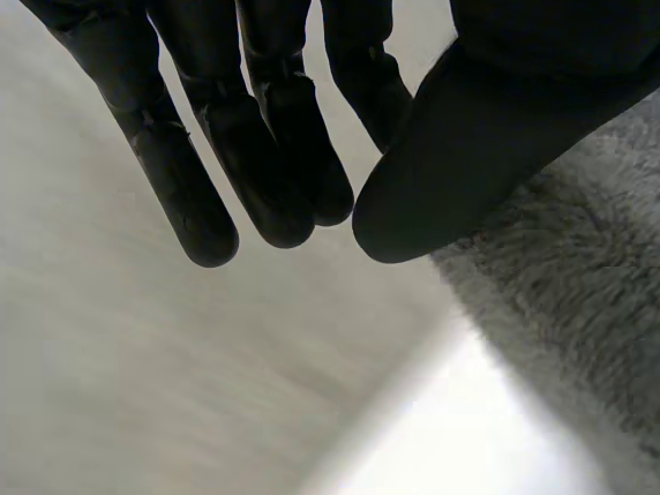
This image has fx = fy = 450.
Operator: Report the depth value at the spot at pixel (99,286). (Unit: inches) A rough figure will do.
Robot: 21 inches
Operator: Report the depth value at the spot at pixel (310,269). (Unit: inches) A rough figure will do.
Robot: 25 inches
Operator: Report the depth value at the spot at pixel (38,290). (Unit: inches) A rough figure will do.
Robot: 20 inches
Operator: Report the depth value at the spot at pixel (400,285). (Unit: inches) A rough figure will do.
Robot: 27 inches
